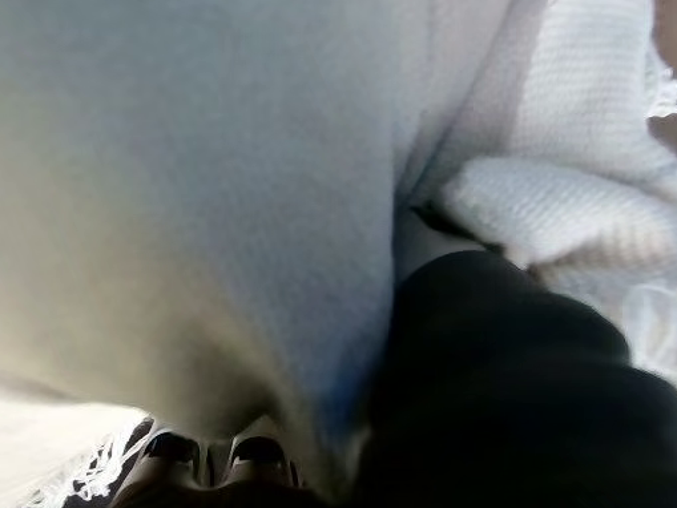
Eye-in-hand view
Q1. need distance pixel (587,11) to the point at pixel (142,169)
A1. 8.7 cm

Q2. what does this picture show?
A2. a blurry close-up of pale grey fabric filling much of the view, with a black shape and ribbed light fabric beside it and gripper tips at the bottom edge.

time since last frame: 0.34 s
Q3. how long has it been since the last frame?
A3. 0.34 s

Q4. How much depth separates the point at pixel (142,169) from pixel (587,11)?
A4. 2.7 cm

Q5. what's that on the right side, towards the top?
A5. pale, ribbed-looking fabric

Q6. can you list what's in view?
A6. there's a big pale grey fabric surface, some ribbed light fabric, a dark black shape, white fringe and the gripper's tips.

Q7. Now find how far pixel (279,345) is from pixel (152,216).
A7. 2.8 cm

